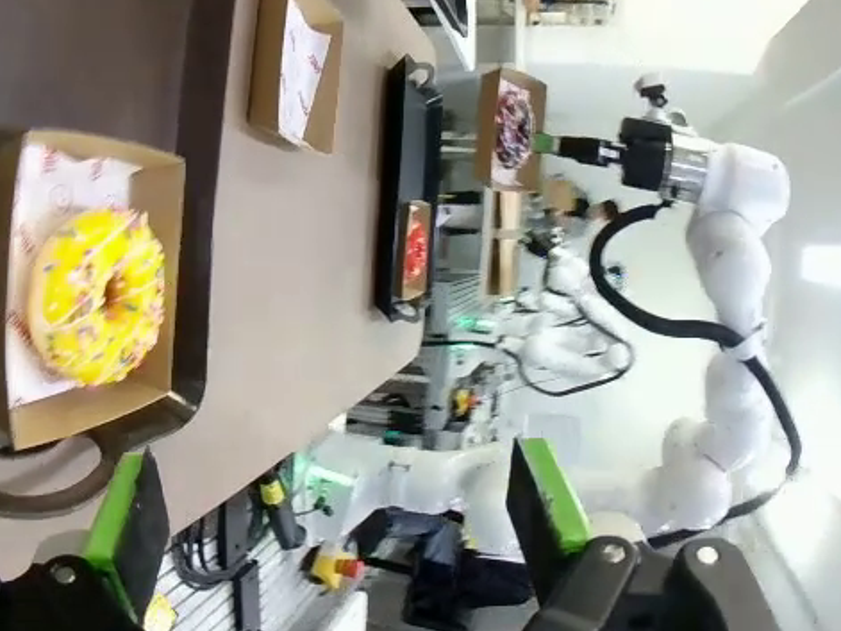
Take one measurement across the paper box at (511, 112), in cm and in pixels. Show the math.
Actual size: about 14.1 cm
Endpoints: (505, 187), (515, 70)
Size in the image = sqrt((515 - 505)^2 + (187 - 70)^2) = 117 px
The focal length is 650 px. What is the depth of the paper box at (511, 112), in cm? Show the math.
Depth = focal length * actual size / size in the image = 650 * 14.1 / 117 = 78.3 cm
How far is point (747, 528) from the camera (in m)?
2.943
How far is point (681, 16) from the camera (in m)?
3.761
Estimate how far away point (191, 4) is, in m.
0.420
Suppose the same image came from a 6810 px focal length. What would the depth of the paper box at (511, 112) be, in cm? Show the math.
Depth = focal length * actual size / size in the image = 6810 * 14.1 / 117 = 820.7 cm
